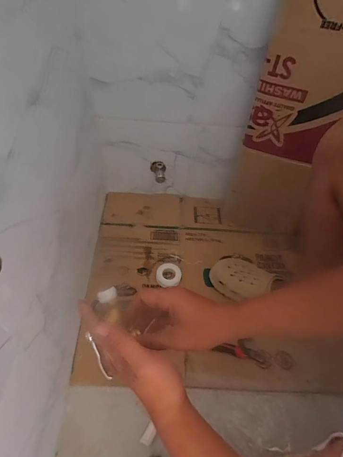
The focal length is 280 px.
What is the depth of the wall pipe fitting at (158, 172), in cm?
87.0
